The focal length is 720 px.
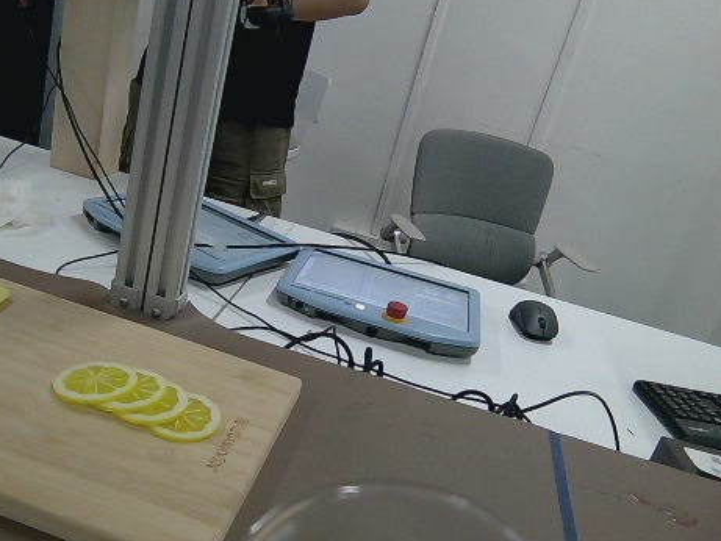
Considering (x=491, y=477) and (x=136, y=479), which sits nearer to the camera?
(x=136, y=479)

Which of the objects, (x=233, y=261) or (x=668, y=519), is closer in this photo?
(x=668, y=519)

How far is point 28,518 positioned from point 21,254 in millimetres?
632

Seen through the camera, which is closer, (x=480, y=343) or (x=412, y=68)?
(x=480, y=343)

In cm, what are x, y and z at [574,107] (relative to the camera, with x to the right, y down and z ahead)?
(69.4, -53.0, 242.6)

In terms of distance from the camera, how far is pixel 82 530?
0.40 meters

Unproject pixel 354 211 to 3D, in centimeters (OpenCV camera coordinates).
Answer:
(-2.4, -21.2, 264.0)

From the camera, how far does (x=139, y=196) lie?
62.9 centimetres

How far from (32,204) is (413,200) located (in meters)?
1.28

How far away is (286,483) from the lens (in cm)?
50.6

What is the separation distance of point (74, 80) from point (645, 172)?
74.13 inches

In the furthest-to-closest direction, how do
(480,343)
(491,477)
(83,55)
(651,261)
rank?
1. (651,261)
2. (83,55)
3. (480,343)
4. (491,477)

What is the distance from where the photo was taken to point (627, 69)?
2.37 metres

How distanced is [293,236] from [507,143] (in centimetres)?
106.9

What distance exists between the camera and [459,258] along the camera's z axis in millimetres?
2131

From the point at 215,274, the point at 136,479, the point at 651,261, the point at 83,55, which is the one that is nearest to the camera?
the point at 136,479

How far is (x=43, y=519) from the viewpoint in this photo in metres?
0.40

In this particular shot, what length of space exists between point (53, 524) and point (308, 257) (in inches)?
30.09

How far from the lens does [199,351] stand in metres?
0.61

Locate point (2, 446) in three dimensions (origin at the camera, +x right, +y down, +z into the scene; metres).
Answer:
(-0.225, 0.111, 0.438)

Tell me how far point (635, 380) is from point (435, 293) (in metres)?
0.32

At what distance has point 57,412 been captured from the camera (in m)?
0.48

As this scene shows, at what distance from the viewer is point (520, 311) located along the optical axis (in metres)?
1.19
